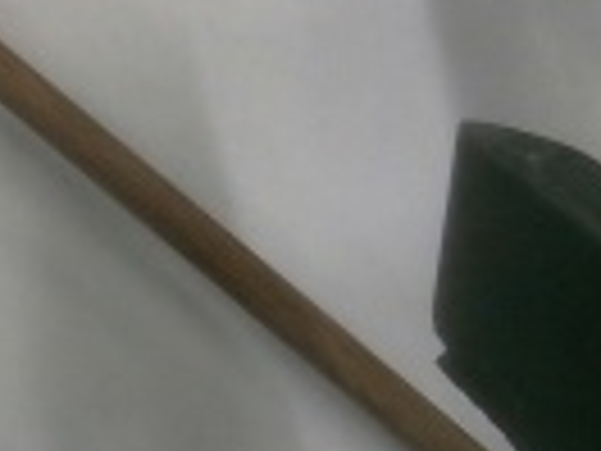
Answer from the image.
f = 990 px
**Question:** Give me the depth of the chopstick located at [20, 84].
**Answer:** I'd say 13.2 centimeters.

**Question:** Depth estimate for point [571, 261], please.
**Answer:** 8.5 centimeters from the camera.

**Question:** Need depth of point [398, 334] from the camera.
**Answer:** I'd estimate 15.5 centimeters.

